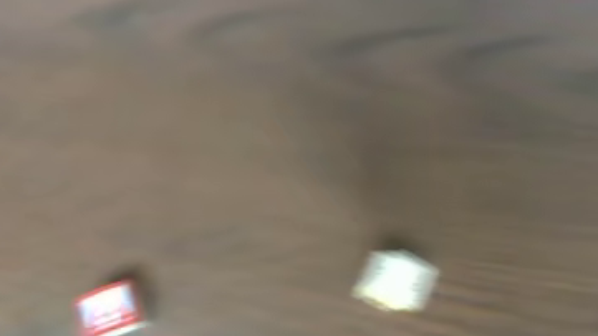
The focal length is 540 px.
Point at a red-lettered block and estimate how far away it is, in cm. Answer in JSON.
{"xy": [108, 308], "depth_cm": 36.9}
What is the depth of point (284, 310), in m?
0.38
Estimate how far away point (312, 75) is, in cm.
43.3
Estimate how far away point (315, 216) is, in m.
0.40
